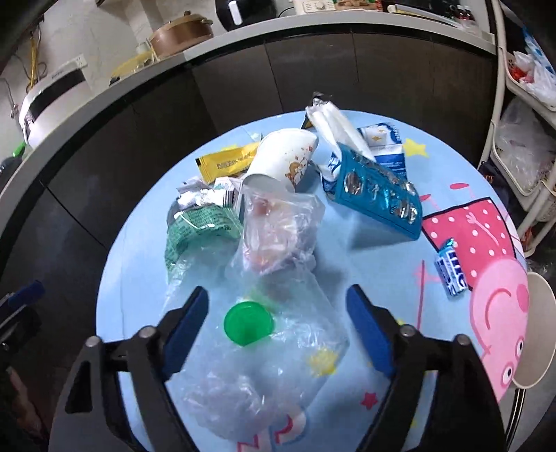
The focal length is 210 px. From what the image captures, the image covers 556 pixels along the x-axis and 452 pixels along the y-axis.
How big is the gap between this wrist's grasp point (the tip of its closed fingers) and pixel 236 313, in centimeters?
5.2

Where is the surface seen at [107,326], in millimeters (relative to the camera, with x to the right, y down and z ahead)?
(-215, 120, 182)

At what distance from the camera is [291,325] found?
15.3 centimetres

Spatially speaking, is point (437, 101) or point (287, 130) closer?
point (287, 130)

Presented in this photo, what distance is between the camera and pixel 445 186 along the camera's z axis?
19.0 centimetres

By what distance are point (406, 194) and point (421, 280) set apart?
7.6 cm

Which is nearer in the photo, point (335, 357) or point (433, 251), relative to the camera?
point (335, 357)

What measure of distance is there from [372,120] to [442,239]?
0.25 meters

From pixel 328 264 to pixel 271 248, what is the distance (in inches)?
2.97

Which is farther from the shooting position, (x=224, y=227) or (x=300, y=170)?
(x=300, y=170)

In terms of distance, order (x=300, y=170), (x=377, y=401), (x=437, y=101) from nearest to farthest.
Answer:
(x=377, y=401), (x=300, y=170), (x=437, y=101)

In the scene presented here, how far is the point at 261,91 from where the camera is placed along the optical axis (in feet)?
2.27

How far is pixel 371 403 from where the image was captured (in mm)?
100

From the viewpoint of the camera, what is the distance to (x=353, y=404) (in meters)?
0.10

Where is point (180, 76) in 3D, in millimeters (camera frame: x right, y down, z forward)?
(-372, -585, 587)

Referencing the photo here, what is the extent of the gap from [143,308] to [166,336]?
0.16 m

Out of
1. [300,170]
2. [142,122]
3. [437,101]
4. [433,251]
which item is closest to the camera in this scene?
[433,251]

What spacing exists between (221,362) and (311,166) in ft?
0.78

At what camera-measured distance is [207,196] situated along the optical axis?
0.540 ft

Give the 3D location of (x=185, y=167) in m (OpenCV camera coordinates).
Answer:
(-0.172, -0.117, 0.353)

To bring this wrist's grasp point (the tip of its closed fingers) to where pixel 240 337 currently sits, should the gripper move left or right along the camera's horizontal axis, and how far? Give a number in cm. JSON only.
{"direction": "left", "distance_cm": 3.1}

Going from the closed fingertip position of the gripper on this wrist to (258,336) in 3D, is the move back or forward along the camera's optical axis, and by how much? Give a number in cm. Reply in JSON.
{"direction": "forward", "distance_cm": 2.0}

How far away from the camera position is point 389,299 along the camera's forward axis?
14.4cm

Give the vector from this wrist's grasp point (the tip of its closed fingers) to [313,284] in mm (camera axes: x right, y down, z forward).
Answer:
(27, 7, 41)

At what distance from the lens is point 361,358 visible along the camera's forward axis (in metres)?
0.12

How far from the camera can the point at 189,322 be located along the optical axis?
89 millimetres

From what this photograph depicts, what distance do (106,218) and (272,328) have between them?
50.8cm
